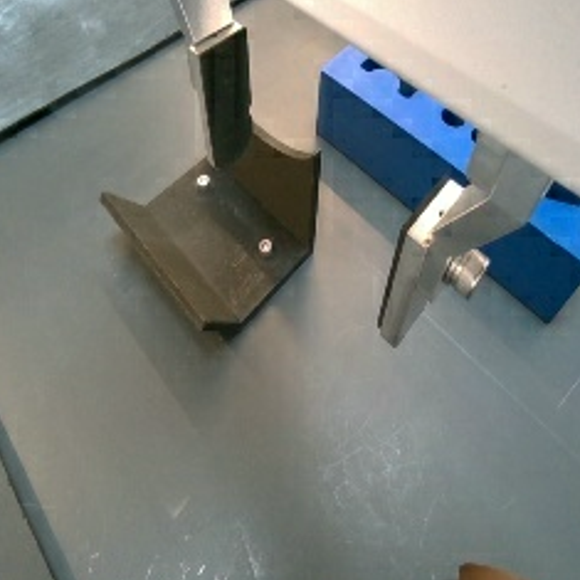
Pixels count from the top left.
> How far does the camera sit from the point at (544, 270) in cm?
26.2
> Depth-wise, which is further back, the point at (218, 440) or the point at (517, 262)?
point at (517, 262)
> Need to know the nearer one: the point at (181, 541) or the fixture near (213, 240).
point at (181, 541)
